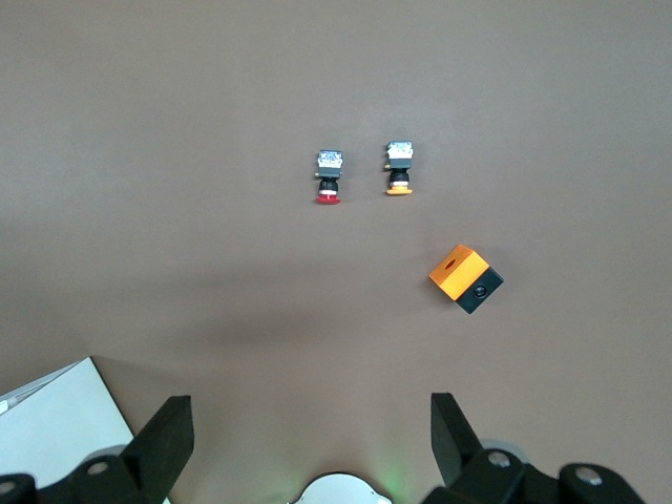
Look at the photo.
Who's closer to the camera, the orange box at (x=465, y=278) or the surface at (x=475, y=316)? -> orange box at (x=465, y=278)
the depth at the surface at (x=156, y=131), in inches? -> 24.7
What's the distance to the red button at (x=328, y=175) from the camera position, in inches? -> 24.1
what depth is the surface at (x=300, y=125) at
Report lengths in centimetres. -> 62.5
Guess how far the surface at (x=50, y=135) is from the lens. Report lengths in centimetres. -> 62.9
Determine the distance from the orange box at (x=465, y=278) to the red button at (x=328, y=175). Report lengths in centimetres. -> 25.2
